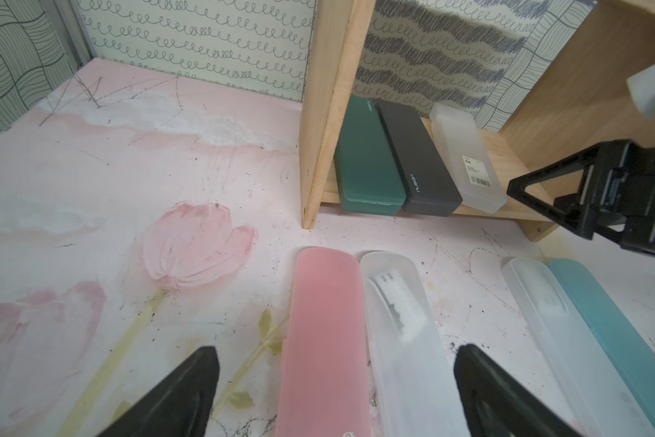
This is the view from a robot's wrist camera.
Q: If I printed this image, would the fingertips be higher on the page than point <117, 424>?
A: Yes.
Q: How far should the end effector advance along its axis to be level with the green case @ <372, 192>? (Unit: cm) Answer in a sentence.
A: The gripper's remaining advance to be level with the green case @ <372, 192> is 18.5 cm.
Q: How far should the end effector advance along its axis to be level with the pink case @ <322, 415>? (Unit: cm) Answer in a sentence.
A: The gripper's remaining advance to be level with the pink case @ <322, 415> is 4.9 cm.
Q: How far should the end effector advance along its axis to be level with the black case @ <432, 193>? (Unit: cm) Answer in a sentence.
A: The gripper's remaining advance to be level with the black case @ <432, 193> is 20.4 cm.
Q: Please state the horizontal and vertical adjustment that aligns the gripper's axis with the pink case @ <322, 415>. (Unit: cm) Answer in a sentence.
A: The sideways and vertical offset from the gripper's axis to the pink case @ <322, 415> is 1.1 cm to the left and 13.3 cm down.
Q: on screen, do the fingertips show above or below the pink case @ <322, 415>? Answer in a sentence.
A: The fingertips appear above the pink case @ <322, 415> in the picture.
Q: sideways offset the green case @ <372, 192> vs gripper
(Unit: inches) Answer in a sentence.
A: For the fingers to line up with the green case @ <372, 192>, the hand should shift 1.5 in to the right.
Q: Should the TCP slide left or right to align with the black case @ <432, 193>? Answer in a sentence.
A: To reach the black case @ <432, 193>, the hand has to go right.
